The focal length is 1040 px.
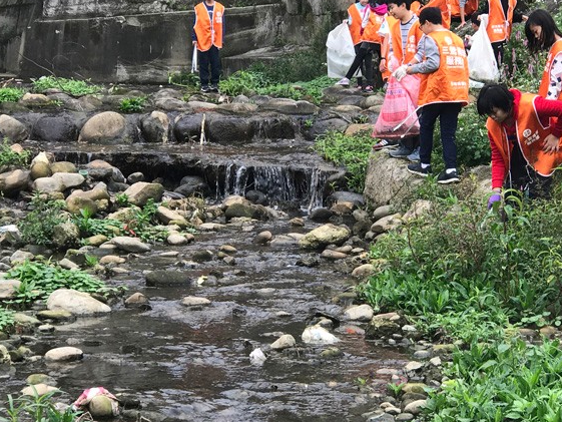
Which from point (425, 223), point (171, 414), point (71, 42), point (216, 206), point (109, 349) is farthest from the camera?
point (71, 42)

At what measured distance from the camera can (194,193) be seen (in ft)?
40.9

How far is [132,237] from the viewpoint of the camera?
1018cm

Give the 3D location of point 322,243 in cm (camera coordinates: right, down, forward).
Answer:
(38, 30, 967)

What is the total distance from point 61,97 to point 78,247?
6.61m

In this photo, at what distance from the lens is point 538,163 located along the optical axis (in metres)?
7.26

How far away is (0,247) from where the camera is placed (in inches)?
388

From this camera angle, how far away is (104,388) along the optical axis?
18.5ft

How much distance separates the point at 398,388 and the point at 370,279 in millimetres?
2136

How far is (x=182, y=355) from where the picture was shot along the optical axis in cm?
642

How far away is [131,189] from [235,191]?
147cm

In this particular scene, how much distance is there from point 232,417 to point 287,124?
9715mm

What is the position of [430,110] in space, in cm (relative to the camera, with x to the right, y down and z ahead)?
(132, -89, 917)

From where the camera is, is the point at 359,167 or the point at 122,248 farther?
the point at 359,167

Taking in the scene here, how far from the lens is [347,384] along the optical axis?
5782mm

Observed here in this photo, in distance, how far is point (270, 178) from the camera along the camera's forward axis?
490 inches

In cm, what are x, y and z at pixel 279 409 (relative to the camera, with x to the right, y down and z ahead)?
(-1, 103, 541)

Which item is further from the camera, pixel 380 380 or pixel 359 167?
pixel 359 167

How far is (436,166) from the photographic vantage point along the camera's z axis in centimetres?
980

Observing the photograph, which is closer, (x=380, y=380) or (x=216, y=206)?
(x=380, y=380)

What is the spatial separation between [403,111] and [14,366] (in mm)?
5158

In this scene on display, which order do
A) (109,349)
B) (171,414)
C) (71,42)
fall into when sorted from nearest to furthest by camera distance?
1. (171,414)
2. (109,349)
3. (71,42)

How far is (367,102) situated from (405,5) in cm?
451
